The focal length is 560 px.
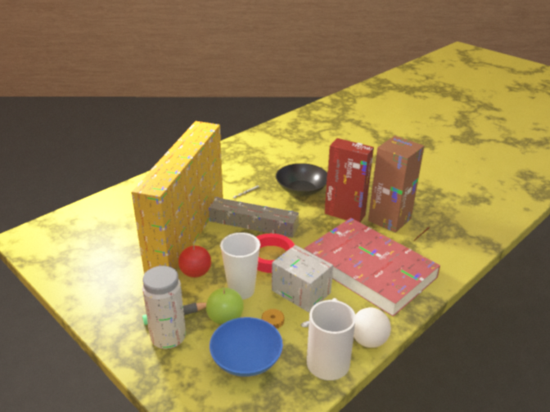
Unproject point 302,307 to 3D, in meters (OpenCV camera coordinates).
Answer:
(0.051, 0.189, 1.049)

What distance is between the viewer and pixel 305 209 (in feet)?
4.329

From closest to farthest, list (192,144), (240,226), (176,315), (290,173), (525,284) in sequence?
(176,315), (192,144), (240,226), (290,173), (525,284)

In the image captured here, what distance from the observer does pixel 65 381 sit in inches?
70.41

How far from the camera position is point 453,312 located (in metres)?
2.060

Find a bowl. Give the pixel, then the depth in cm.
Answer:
(301, 178), 142.0 cm

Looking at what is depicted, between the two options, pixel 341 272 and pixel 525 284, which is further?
pixel 525 284

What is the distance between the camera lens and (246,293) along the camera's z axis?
41.80 inches

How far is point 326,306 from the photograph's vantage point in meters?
0.918

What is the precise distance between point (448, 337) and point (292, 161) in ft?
3.016

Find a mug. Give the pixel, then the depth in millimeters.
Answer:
(328,345), 872 millimeters

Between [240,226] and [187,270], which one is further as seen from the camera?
[240,226]

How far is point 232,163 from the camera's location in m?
1.495

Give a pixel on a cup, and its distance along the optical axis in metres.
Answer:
[241,266], 1.012 metres

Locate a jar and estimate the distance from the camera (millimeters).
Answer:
(164, 306), 907 millimeters

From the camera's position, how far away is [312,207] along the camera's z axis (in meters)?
1.328

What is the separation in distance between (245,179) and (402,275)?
0.512 metres

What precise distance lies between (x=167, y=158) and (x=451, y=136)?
2.954ft

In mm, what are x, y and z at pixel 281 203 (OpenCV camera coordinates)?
(14, -5, 1338)

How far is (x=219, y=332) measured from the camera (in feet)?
3.165

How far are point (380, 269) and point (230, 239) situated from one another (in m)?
0.297
